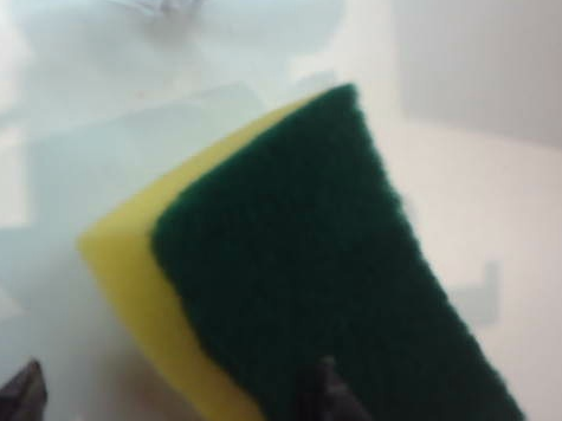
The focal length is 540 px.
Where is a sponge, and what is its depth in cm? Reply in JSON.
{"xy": [269, 259], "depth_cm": 13.2}
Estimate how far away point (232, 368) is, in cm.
12.8
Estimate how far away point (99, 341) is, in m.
0.136
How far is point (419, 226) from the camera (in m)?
0.160
